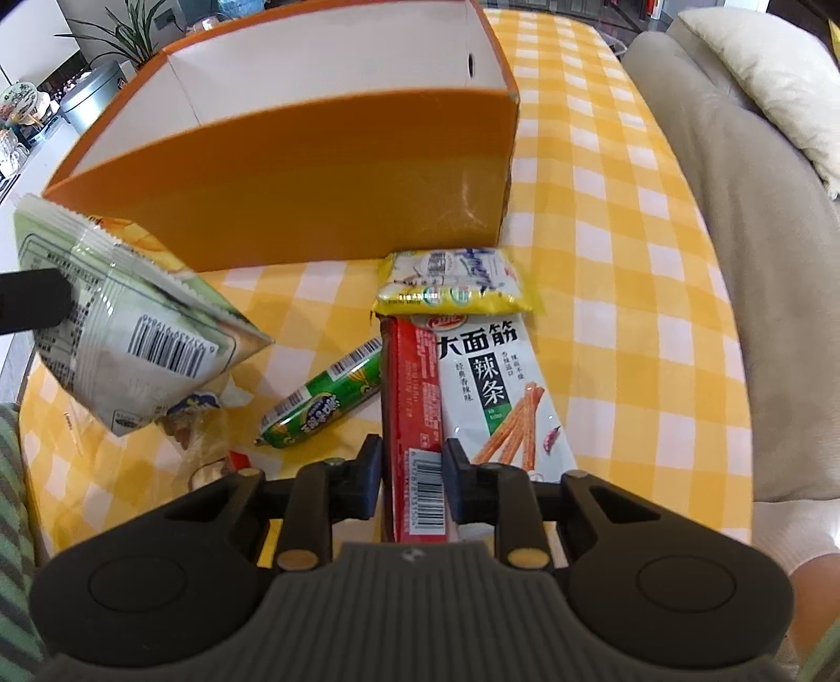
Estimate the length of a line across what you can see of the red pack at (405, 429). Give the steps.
Real size ≈ 2.3 cm
Opposite edges: (383, 430), (441, 429)
Size in pixels = sqrt((441 - 383)^2 + (430 - 429)^2) = 58 px
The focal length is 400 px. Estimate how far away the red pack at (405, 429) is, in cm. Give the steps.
Depth = focal length * real size / size in pixels = 400 * 2.3 / 58 = 15.9 cm
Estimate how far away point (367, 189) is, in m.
0.185
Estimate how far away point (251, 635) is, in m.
0.037
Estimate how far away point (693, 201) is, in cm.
25.3
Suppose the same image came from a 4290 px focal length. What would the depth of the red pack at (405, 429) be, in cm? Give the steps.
Depth = focal length * real size / size in pixels = 4290 * 2.3 / 58 = 170.1 cm
